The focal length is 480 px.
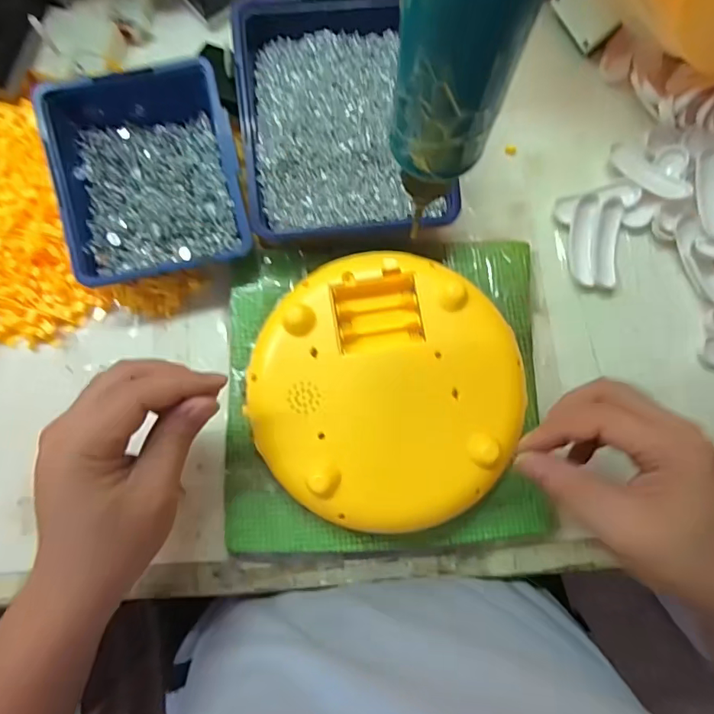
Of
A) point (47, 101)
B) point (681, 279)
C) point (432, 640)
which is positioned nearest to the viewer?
point (432, 640)

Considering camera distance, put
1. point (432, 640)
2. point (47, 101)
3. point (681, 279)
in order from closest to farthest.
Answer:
point (432, 640) → point (47, 101) → point (681, 279)

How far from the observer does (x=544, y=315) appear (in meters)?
0.372

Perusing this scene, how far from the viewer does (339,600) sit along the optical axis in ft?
1.051

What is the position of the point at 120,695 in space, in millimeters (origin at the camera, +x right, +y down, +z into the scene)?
(-347, 497, 701)

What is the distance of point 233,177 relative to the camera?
339mm

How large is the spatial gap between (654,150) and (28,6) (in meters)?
0.496

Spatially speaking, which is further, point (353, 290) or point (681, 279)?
point (681, 279)

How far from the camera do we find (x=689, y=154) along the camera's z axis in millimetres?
369

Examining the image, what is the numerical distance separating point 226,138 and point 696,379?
38.9cm

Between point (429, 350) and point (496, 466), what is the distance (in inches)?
3.33

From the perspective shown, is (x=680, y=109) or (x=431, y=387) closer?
(x=431, y=387)

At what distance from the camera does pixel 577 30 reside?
1.297ft

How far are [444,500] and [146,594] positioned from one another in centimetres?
21.8

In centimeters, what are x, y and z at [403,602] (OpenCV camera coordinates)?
(3.1, 16.2, 31.1)

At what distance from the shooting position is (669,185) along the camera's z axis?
36.9cm

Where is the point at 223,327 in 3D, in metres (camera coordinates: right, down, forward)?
(-0.102, -0.022, 0.368)

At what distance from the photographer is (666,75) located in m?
0.396

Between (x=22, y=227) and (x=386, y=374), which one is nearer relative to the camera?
(x=386, y=374)

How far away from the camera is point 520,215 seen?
1.268ft

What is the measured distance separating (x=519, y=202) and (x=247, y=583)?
35.7 centimetres

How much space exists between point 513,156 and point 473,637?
35.5 cm

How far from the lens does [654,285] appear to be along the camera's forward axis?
37.1cm
